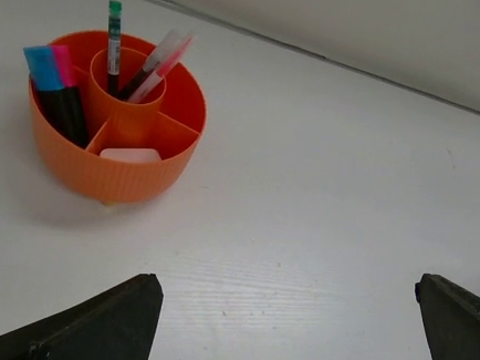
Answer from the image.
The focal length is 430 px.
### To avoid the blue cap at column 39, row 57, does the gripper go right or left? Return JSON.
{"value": "right"}

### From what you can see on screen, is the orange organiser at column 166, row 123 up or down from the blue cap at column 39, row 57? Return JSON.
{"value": "down"}

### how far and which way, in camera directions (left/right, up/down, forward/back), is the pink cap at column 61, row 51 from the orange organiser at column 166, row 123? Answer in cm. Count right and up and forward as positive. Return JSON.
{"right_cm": -7.2, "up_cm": 4.8, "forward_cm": -4.6}

